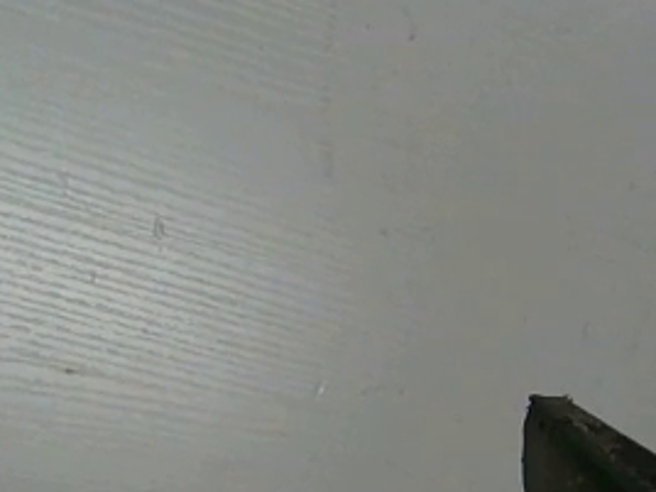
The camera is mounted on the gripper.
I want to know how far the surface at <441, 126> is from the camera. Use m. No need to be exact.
About 0.35 m.

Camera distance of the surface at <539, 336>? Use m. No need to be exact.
About 0.35 m.

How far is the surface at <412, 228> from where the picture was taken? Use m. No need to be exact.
About 0.34 m.

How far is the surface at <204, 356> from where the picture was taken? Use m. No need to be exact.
About 0.30 m.

